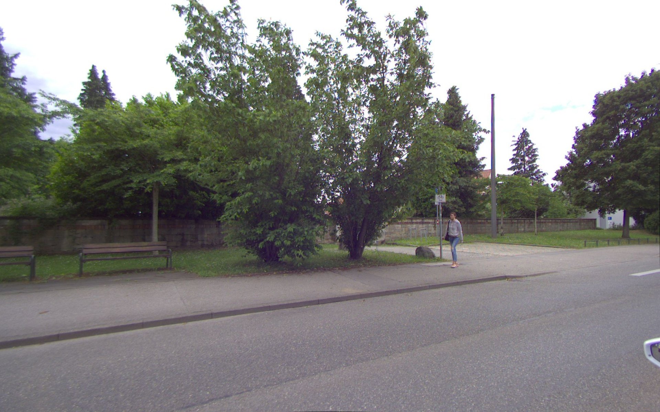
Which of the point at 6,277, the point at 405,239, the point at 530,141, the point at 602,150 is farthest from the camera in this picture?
the point at 530,141

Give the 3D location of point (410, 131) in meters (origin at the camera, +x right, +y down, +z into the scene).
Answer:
(2.13, -2.04, 9.28)

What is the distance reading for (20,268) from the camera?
29.2ft

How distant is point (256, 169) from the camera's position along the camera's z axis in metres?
8.46

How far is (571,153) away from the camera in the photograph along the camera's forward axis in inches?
996

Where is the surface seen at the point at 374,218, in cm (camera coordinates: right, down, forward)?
(139, 32, 1121)

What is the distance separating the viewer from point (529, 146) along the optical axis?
33.6 metres

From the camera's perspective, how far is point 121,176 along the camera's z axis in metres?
11.3

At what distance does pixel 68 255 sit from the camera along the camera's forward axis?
11.0m

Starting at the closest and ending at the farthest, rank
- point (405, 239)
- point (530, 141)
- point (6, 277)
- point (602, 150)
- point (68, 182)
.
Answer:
1. point (6, 277)
2. point (68, 182)
3. point (405, 239)
4. point (602, 150)
5. point (530, 141)

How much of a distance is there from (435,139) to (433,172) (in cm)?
157

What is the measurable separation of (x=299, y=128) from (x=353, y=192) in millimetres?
2477

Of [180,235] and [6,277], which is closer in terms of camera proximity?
[6,277]

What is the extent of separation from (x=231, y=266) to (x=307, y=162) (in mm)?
3511

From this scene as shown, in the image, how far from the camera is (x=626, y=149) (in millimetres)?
23492

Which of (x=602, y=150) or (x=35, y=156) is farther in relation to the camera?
(x=602, y=150)

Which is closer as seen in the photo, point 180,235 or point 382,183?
point 382,183

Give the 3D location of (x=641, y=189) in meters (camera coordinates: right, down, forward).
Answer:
(20.35, -1.19, 22.26)

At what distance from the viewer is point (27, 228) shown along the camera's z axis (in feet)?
38.3

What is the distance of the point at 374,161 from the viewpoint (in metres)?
11.1

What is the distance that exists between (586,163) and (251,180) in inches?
1083

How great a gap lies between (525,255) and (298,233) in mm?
9944

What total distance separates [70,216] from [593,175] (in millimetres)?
33253
